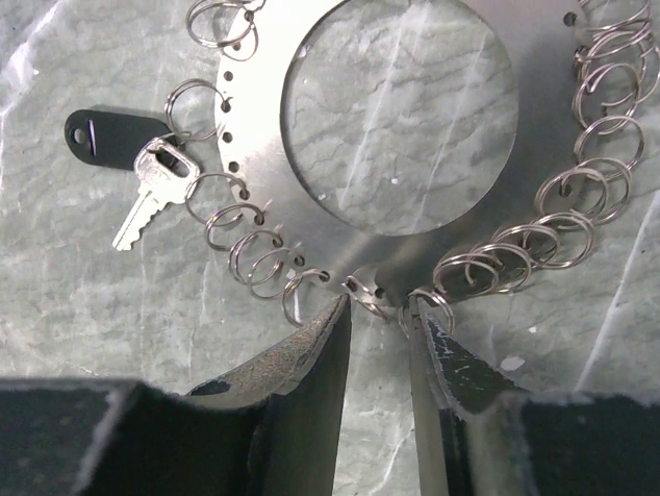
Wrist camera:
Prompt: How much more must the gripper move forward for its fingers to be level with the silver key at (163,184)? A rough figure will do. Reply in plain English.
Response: Looking down the gripper's axis, the fingertips are behind the silver key at (163,184) by 2 inches.

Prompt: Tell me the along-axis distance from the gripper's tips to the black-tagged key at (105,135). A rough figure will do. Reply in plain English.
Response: Ignoring sideways offset, the black-tagged key at (105,135) is ahead of the fingertips along the tool axis by 3 inches.

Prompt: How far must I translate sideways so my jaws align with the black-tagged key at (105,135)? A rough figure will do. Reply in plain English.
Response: I need to move sideways to line up with the black-tagged key at (105,135), and the move is 4 inches to the left.

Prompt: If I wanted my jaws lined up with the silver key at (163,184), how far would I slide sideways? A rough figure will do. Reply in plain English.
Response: The left-right offset of the silver key at (163,184) with respect to the end effector is 4 inches to the left.

